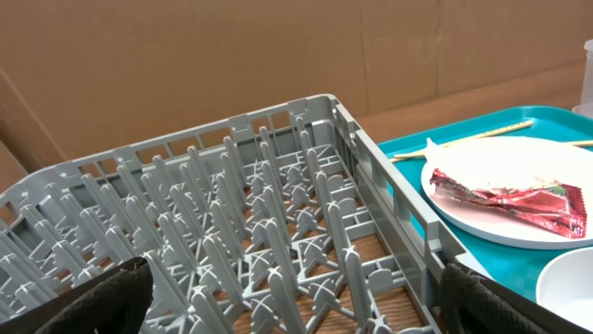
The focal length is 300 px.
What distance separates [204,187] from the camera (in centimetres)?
46.4

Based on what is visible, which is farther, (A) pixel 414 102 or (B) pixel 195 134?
(A) pixel 414 102

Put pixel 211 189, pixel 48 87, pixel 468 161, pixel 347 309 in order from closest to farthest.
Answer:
1. pixel 347 309
2. pixel 468 161
3. pixel 211 189
4. pixel 48 87

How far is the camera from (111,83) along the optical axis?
55.6cm

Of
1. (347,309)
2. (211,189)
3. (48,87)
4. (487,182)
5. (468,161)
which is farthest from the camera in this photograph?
(48,87)

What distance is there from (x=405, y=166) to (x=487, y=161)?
99 millimetres

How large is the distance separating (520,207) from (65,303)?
34.2 cm

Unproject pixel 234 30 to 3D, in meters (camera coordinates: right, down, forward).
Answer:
(-0.108, -0.238, 0.519)

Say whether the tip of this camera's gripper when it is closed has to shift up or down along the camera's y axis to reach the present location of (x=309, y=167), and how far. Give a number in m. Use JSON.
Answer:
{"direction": "up", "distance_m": 0.034}

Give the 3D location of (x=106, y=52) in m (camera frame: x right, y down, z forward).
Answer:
(-0.339, -0.205, 0.529)

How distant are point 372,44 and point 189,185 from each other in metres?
0.400

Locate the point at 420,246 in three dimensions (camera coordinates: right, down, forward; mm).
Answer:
(89, 56, 216)

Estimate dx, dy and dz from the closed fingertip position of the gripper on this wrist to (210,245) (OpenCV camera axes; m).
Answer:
(-0.069, 0.029, 0.148)

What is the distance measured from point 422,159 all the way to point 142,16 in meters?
0.508

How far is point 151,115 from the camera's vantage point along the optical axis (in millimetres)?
586

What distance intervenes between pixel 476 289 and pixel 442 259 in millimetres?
128

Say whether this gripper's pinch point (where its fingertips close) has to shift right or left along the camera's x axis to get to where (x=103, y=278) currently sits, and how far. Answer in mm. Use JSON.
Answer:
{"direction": "left", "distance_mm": 48}

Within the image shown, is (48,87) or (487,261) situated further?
(48,87)

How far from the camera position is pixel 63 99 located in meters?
0.568

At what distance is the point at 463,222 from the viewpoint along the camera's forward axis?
0.291 meters

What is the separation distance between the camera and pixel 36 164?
2.112 feet

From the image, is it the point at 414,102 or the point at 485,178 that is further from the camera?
the point at 414,102

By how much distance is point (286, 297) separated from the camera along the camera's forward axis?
0.662 feet

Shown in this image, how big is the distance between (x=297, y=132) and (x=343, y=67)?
17.6cm

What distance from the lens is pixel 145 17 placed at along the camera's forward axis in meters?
0.504

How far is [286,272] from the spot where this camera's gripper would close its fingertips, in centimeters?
18.2

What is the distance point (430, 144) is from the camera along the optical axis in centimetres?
38.0
